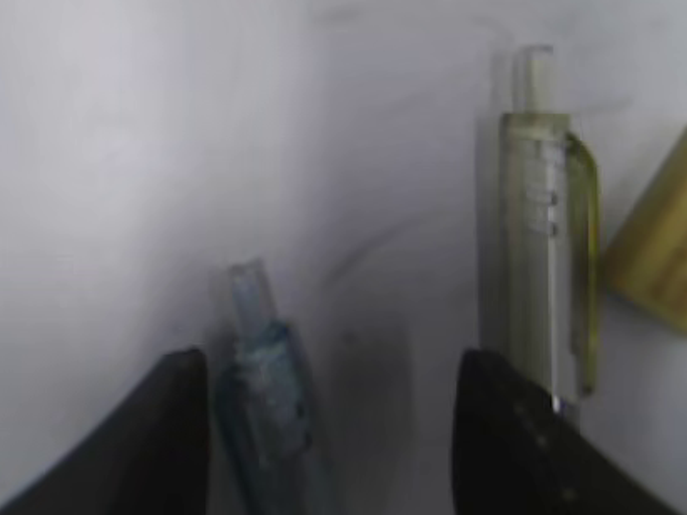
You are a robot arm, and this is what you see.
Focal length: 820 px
What distance is the blue-grey click pen at (281, 472) from the camera at?
5.4 in
What distance is pixel (19, 238) from the camera at?
5.2 in
What distance is the beige pen at (539, 254) from the camera at?
5.3 in
What distance is pixel (216, 383) from the camera at?
5.3 in
What distance is pixel (631, 213) from the camera at?
5.3 in
What distance is pixel (147, 484) from the camera at?
3.4 in
